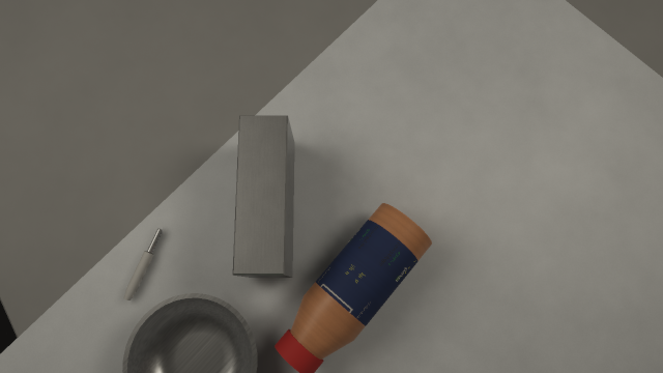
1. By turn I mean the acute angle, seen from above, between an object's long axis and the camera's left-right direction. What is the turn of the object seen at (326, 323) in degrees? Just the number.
49
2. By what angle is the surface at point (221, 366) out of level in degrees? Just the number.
0
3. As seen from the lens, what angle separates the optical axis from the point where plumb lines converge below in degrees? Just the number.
12
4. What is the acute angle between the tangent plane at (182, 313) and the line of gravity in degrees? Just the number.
42
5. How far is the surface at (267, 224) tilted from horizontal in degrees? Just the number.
0
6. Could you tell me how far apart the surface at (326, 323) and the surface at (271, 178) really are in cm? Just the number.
9.3
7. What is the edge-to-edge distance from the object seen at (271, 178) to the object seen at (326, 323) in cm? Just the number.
1.5
